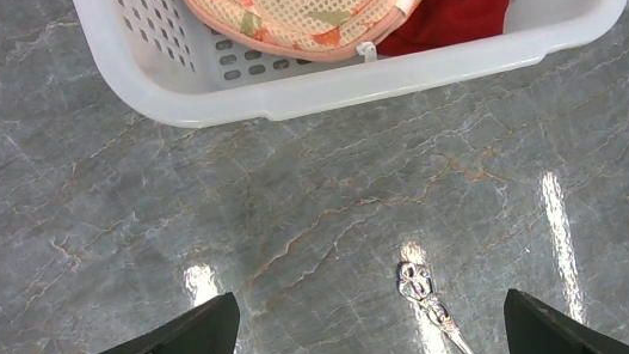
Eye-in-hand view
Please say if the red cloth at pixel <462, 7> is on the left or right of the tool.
Right

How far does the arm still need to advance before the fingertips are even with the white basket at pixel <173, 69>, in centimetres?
14.2 cm

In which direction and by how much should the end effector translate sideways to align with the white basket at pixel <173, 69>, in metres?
Left 0.102 m

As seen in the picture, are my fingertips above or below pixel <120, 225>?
Below

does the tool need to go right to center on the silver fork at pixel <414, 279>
Yes

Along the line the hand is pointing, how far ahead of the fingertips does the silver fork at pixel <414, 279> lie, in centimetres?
11.2 cm

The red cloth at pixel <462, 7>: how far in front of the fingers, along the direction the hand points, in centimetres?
20.8 cm

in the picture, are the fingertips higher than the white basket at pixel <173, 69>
No

